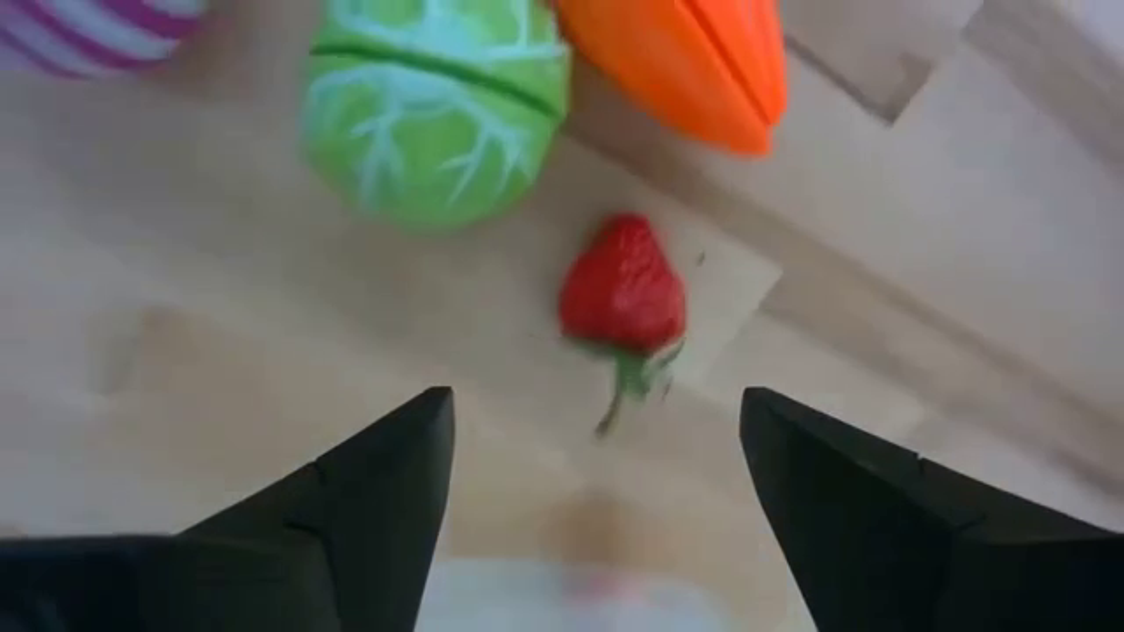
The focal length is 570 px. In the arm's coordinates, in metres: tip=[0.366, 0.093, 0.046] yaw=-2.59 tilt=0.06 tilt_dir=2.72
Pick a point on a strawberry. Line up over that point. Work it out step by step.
Strawberry: pixel (622, 292)
Going straight down, the gripper lands at: (596, 327)
Gap right in the image ~ 0.006 m
Gap up in the image ~ 0.010 m
Image right, in the arm's axes = (cos(yaw), sin(yaw)) = (cos(-2.59), sin(-2.59)) = (-0.852, -0.524)
Image up, in the arm's axes = (-sin(yaw), cos(yaw)) = (0.524, -0.852)
Move = gap right * image right + gap up * image up = 0.006 * (-0.852, -0.524) + 0.010 * (0.524, -0.852) = (0.000, -0.012) m
New position = tip + move = (0.366, 0.093) + (0.000, -0.012) = (0.366, 0.081) m
Length of the move = sqrt(0.000**2 + (-0.012)**2) = 0.012 m
Already lined up (within 0.02 m)? 0.012 < 0.02, so yes
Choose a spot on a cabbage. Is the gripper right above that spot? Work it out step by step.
Cabbage: pixel (436, 102)
Going straight down, the gripper lands at: (596, 327)
Gap right in the image ~ -0.031 m
Gap up in the image ~ 0.055 m
Image right, in the arm's axes = (cos(yaw), sin(yaw)) = (cos(-2.59), sin(-2.59)) = (-0.852, -0.524)
Image up, in the arm's axes = (-sin(yaw), cos(yaw)) = (0.524, -0.852)
Move = gap right * image right + gap up * image up = -0.031 * (-0.852, -0.524) + 0.055 * (0.524, -0.852) = (0.055, -0.031) m
New position = tip + move = (0.366, 0.093) + (0.055, -0.031) = (0.421, 0.062) m
Length of the move = sqrt(0.055**2 + (-0.031)**2) = 0.063 m
Lined up (within 0.02 m)? 0.063 >= 0.02, so no
